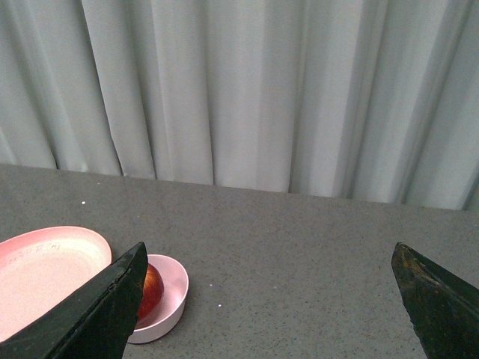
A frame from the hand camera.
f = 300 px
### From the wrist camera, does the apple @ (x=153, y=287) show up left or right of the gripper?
It's left for the apple @ (x=153, y=287).

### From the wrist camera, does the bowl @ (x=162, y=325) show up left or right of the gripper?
It's left for the bowl @ (x=162, y=325).

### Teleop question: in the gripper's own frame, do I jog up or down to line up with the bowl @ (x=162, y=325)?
For pointing at the bowl @ (x=162, y=325), the required vertical shift in the gripper's frame is down.

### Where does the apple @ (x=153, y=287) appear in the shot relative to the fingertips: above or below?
The apple @ (x=153, y=287) appears below the fingertips in the shot.

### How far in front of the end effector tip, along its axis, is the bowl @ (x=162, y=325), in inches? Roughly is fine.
Roughly 6 inches ahead of the tips.

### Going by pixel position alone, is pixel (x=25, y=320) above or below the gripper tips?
In the image, pixel (x=25, y=320) is below the gripper tips.

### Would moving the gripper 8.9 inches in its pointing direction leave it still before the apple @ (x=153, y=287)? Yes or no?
No.

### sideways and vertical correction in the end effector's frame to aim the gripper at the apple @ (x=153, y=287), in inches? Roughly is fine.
You'd move 5 inches to the left and 9 inches down.

